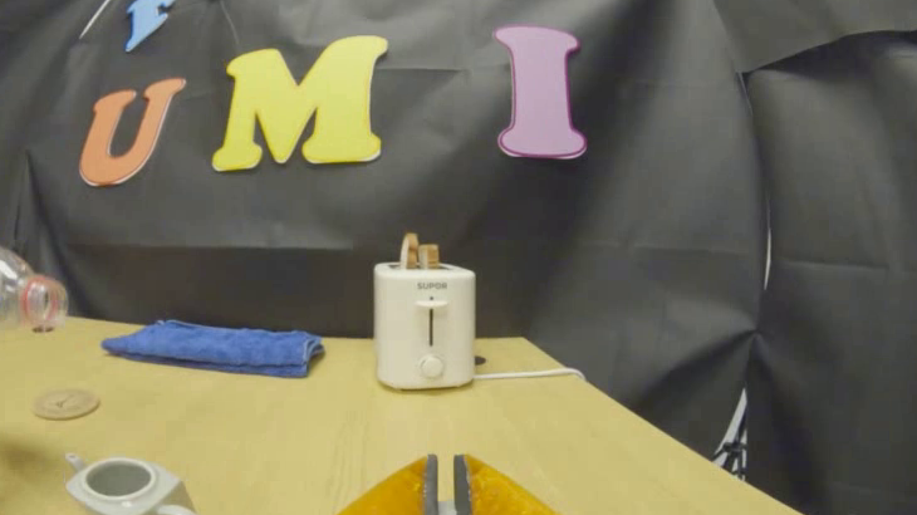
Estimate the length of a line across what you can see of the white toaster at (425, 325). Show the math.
True size ≈ 12.9 cm
Edge pixels: (374, 325), (474, 325)
Size in the image = 474 - 374 = 100 px
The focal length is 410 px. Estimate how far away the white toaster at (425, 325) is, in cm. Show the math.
Depth = focal length × true size / size in the image = 410 × 12.9 / 100 = 52.9 cm
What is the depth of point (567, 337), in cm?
77.8
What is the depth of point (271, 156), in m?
0.713
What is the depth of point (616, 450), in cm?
34.2
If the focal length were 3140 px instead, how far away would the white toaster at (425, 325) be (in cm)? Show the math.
Depth = focal length × true size / size in the image = 3140 × 12.9 / 100 = 405.1 cm
